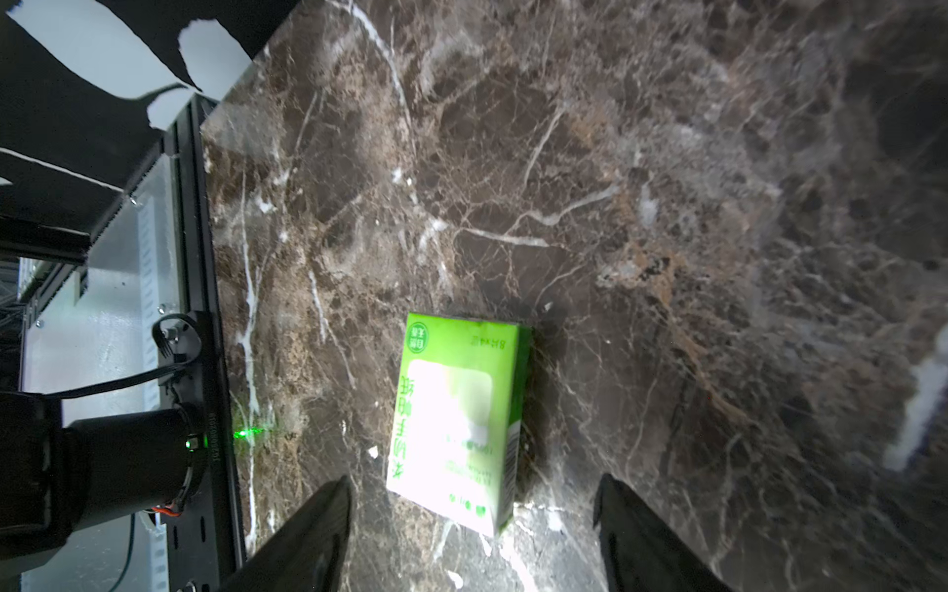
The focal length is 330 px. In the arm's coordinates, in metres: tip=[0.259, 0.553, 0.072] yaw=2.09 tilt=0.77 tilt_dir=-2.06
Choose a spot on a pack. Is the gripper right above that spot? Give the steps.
Pack: pixel (456, 420)
Spot straight below the gripper: (502, 470)
Offset right in the picture ≈ -0.018 m
Offset up in the picture ≈ 0.014 m
Picture right, in the arm's axes = (cos(yaw), sin(yaw)) = (cos(2.09), sin(2.09)) = (-0.496, 0.868)
Picture up, in the arm's axes = (-sin(yaw), cos(yaw)) = (-0.868, -0.496)
Move = offset right × picture right + offset up × picture up = -0.018 × (-0.496, 0.868) + 0.014 × (-0.868, -0.496) = (-0.003, -0.023) m
Goal = tip + move = (0.259, 0.553) + (-0.003, -0.023) = (0.256, 0.530) m
Distance to move = √((-0.003)² + (-0.023)²) = 0.023 m
Lined up (within 0.02 m)? 0.023 ≥ 0.02, so no
